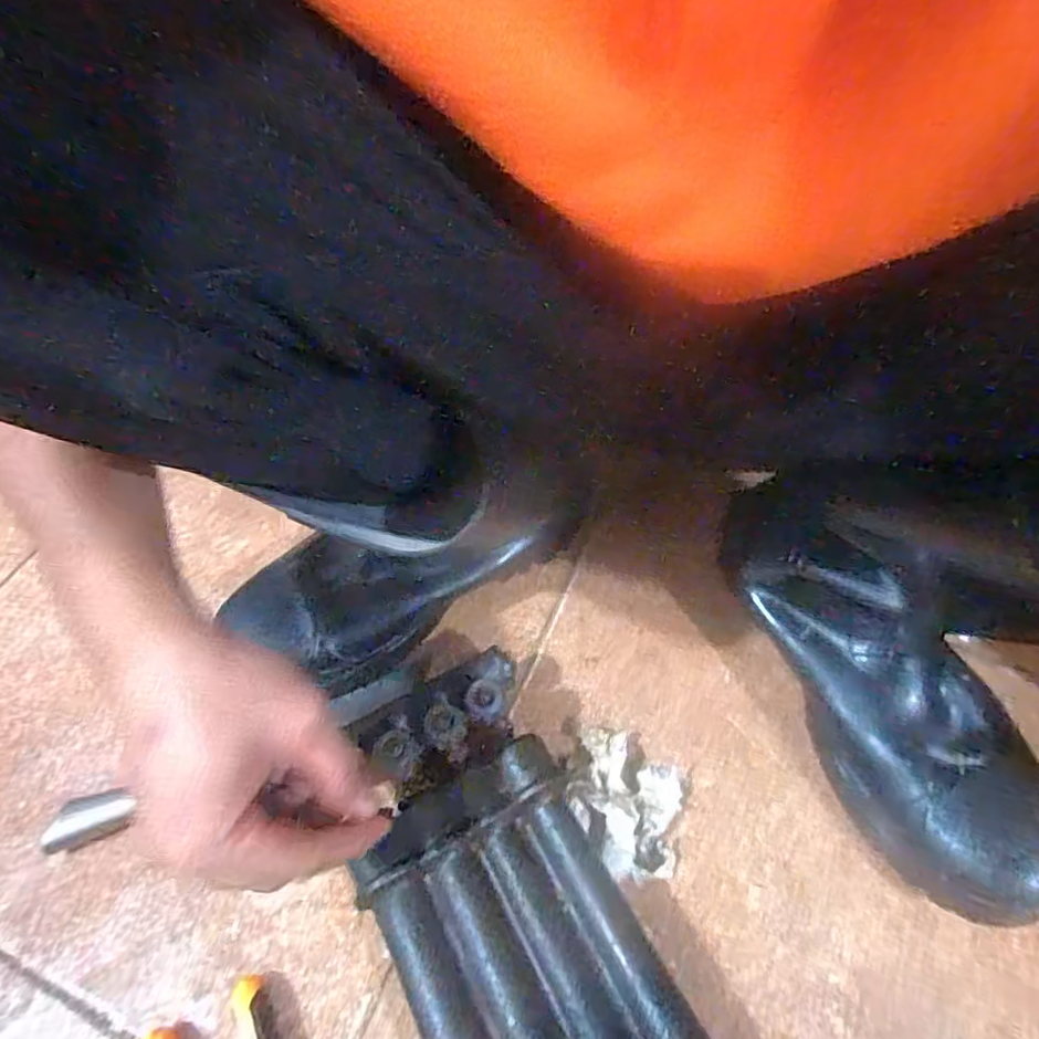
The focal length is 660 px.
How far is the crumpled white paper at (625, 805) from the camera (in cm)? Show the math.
Edge pixels: (621, 730), (621, 882)
Actual span ≈ 9.1 cm
Span in the image = 882 − 730 = 152 px
Depth = focal length × actual span / span in the image = 660 × 9.1 / 152 = 39.5 cm
